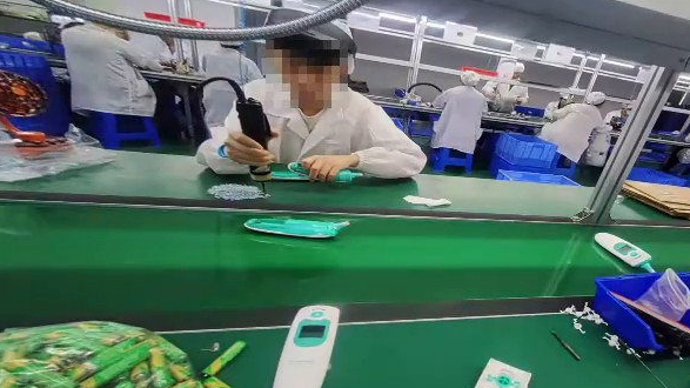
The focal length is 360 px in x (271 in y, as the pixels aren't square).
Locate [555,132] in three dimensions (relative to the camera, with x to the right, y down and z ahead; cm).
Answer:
(208.6, -85.3, 327.5)

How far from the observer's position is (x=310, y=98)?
90.9cm

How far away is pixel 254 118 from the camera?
0.682 m

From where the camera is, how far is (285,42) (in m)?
0.837

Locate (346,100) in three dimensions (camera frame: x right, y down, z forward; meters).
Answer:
(0.017, -0.313, 0.992)

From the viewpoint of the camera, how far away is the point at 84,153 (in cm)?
96.5

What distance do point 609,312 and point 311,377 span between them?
1.159 ft

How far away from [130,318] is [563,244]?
971 mm

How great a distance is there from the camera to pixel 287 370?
1.097ft

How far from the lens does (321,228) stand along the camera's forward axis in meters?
0.613

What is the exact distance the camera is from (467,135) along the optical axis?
10.641ft

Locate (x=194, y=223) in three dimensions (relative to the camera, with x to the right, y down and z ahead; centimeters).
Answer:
(-31.3, 9.1, 95.7)

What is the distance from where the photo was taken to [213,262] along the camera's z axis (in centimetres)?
88.2

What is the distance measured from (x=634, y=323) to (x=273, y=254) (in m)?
0.681

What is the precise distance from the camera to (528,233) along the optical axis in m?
0.721

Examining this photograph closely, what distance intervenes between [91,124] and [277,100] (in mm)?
3050
